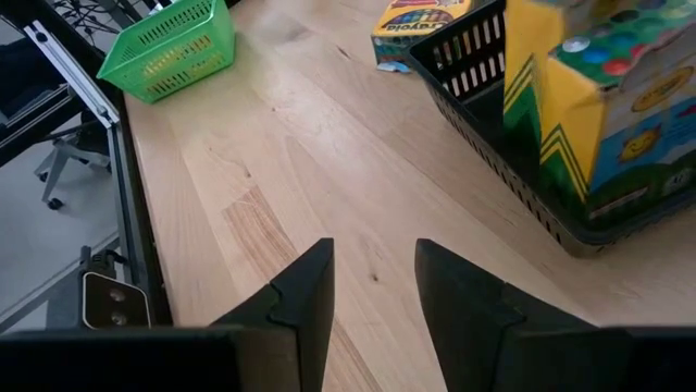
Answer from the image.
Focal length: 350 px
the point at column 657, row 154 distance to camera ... 0.126 m
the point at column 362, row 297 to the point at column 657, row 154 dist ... 0.144 m
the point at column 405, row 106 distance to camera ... 0.269 m
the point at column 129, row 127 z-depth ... 0.436 m
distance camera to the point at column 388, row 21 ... 0.290 m
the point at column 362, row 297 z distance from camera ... 0.196 m
